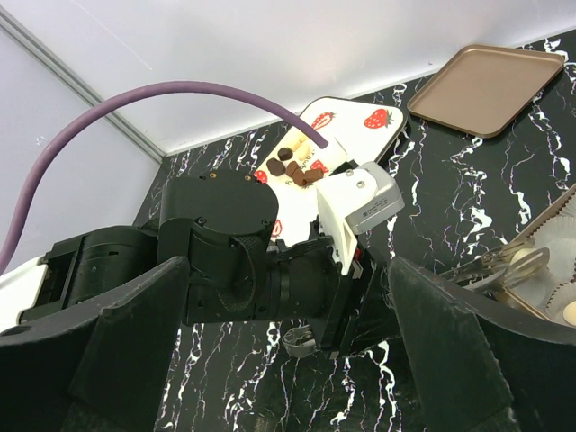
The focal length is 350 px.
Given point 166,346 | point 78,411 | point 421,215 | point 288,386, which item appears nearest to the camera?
point 78,411

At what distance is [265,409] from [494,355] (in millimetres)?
489

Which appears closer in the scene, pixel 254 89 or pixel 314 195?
pixel 314 195

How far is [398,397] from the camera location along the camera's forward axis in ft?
1.377

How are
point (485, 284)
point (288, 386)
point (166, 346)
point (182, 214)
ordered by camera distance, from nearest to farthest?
point (166, 346) → point (182, 214) → point (485, 284) → point (288, 386)

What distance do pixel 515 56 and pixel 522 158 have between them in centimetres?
23.3

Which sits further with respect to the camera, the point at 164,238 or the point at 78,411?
the point at 164,238

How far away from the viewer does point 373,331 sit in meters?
0.302

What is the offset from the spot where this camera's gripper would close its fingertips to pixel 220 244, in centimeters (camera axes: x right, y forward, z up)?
(-3.8, 4.7, 0.6)

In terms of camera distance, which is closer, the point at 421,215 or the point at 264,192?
the point at 264,192

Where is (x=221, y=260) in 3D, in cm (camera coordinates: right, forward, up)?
(-4.1, 20.5, -2.4)

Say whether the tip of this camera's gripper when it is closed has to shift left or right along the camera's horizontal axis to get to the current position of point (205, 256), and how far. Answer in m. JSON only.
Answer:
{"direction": "left", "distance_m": 0.048}

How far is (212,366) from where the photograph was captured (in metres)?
0.577

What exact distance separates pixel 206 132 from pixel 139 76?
0.220m

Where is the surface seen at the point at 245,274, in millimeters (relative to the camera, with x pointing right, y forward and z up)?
(-30, 224, -34)

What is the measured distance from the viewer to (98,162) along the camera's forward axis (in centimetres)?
96.1

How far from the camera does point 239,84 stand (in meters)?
0.843

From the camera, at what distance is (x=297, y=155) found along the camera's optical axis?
75.8 cm

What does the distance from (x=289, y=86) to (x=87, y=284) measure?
71.3 cm

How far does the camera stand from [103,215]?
95.9 centimetres

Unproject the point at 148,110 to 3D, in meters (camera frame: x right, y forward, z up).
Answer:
(-0.401, 0.977, 0.306)

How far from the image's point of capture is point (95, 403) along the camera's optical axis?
3.12 inches

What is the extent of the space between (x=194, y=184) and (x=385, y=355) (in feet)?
1.186

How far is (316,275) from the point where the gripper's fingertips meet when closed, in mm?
121

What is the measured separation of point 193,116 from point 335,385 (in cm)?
78.1

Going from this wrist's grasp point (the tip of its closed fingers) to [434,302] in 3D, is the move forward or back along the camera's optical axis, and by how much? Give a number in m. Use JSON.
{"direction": "back", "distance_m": 0.047}

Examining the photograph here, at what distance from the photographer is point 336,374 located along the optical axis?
471 mm
